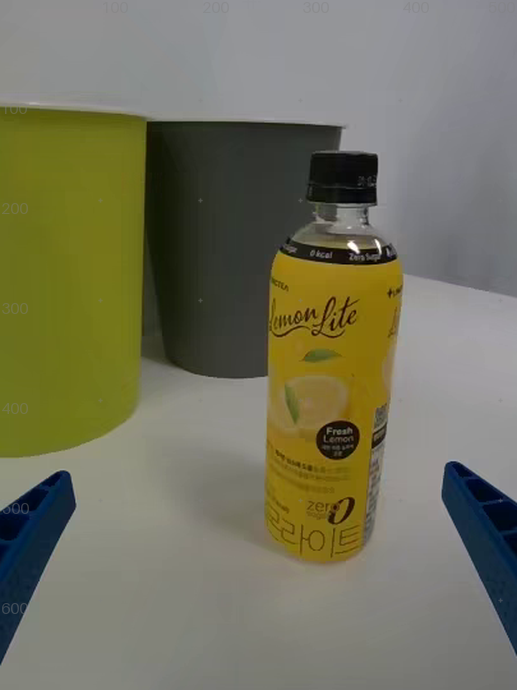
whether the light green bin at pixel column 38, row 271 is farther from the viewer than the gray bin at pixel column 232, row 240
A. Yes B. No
B
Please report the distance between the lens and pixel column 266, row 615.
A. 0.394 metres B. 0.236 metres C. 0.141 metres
B
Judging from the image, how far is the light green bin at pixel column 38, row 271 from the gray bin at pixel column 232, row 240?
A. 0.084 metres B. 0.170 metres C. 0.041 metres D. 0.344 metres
B
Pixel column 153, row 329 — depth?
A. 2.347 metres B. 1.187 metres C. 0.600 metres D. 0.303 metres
C
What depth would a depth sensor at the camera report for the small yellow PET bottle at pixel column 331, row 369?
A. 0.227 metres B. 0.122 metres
A
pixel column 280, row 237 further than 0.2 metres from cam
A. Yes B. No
A
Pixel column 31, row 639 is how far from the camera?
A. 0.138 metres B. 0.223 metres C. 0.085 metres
B
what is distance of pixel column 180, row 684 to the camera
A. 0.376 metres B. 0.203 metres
B
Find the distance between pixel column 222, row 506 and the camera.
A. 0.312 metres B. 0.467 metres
A
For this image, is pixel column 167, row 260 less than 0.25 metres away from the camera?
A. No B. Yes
A
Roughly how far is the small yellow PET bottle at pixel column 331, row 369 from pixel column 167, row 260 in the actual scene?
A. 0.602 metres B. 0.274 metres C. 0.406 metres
B
